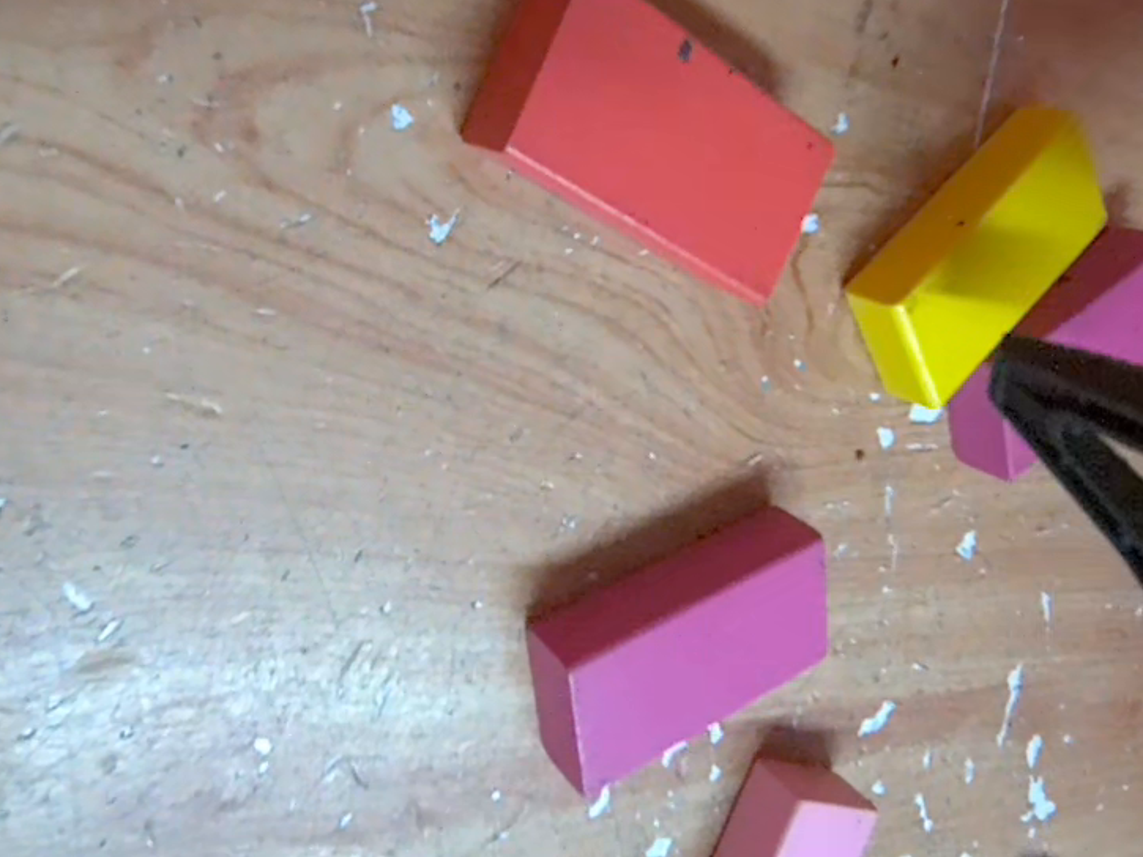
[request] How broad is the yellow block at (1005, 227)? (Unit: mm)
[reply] about 30 mm
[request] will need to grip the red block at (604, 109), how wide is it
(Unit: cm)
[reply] about 2.9 cm
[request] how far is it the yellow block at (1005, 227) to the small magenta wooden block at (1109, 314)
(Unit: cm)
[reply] about 4.5 cm
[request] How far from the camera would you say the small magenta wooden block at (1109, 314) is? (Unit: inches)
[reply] about 9.1 in
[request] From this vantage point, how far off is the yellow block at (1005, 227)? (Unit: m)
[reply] about 0.208 m
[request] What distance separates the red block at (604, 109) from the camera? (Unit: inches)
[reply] about 6.2 in
